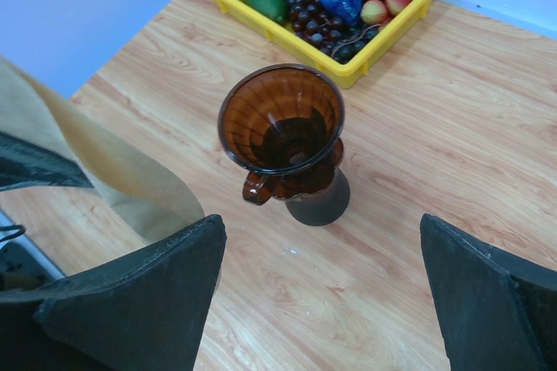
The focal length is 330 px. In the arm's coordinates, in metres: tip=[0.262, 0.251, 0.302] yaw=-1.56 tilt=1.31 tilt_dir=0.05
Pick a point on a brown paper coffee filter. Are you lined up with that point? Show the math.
Brown paper coffee filter: at (35, 120)
Going straight down, the gripper lands at: (348, 294)
Offset right in the image ~ -0.089 m
Offset up in the image ~ 0.023 m
Image right, in the arm's axes = (cos(yaw), sin(yaw)) = (cos(-1.56), sin(-1.56)) = (0.011, -1.000)
Image up, in the arm's axes = (-sin(yaw), cos(yaw)) = (1.000, 0.011)
Move = offset right * image right + offset up * image up = -0.089 * (0.011, -1.000) + 0.023 * (1.000, 0.011) = (0.022, 0.089) m
Goal = tip + move = (0.262, 0.251) + (0.022, 0.089) = (0.284, 0.340) m
Length of the move = sqrt(0.022**2 + 0.089**2) = 0.092 m
Lined up (within 0.02 m)? 0.092 >= 0.02, so no
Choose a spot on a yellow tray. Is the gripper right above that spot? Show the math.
Yellow tray: at (347, 73)
Going straight down, the gripper lands at: (348, 294)
Offset right in the image ~ 0.011 m
Offset up in the image ~ 0.291 m
Image right, in the arm's axes = (cos(yaw), sin(yaw)) = (cos(-1.56), sin(-1.56)) = (0.011, -1.000)
Image up, in the arm's axes = (-sin(yaw), cos(yaw)) = (1.000, 0.011)
Move = offset right * image right + offset up * image up = 0.011 * (0.011, -1.000) + 0.291 * (1.000, 0.011) = (0.291, -0.008) m
Goal = tip + move = (0.262, 0.251) + (0.291, -0.008) = (0.553, 0.243) m
Length of the move = sqrt(0.291**2 + (-0.008)**2) = 0.291 m
Lined up (within 0.02 m)? 0.291 >= 0.02, so no
